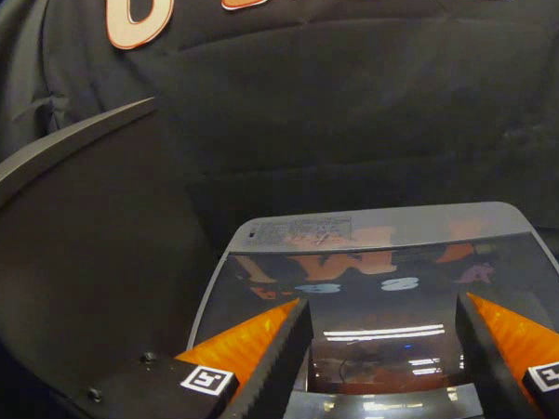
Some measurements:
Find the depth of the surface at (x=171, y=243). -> Approximately 34.4 centimetres.
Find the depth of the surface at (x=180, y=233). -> Approximately 36.0 centimetres.
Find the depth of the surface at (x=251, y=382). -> Approximately 8.7 centimetres.
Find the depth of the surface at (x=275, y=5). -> Approximately 51.5 centimetres.
